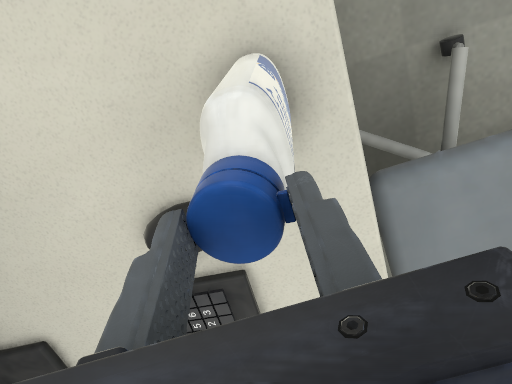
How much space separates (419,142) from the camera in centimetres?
108.6

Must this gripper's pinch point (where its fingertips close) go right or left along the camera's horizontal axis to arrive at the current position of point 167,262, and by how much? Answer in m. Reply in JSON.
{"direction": "left", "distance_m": 0.022}

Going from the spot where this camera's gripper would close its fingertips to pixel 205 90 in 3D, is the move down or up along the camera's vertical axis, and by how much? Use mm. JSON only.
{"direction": "up", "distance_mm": 102}

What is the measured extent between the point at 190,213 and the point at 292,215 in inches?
1.58

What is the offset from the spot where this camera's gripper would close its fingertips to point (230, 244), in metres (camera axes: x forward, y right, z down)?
(-0.008, -0.004, 0.013)

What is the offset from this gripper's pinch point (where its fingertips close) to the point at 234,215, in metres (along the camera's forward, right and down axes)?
(-0.015, -0.002, 0.001)

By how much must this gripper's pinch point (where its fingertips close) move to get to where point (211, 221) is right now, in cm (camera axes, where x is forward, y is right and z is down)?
(-1.2, -1.1, 0.3)

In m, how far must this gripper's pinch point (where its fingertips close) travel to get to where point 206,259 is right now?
0.283

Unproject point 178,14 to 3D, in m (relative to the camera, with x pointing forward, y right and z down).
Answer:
(0.307, -0.065, -0.149)

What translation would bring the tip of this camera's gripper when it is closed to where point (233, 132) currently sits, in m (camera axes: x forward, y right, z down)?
(0.015, -0.004, -0.036)

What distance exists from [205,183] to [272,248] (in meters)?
0.037

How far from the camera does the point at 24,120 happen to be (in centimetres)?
35.8

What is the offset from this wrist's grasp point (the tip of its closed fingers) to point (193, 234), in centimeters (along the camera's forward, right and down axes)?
(-0.8, -1.9, 0.9)

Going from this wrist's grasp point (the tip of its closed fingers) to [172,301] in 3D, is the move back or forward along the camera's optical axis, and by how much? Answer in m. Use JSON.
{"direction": "back", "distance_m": 0.043}

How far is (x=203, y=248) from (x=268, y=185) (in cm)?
3.8

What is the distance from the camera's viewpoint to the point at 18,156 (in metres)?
0.377

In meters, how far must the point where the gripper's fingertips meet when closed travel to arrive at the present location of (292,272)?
0.289

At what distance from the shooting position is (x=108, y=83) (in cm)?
33.7

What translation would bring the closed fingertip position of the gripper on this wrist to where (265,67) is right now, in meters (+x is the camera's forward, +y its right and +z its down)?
(0.106, 0.014, -0.098)

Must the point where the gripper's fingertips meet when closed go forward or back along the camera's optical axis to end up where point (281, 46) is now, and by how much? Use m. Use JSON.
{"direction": "forward", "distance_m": 0.158}
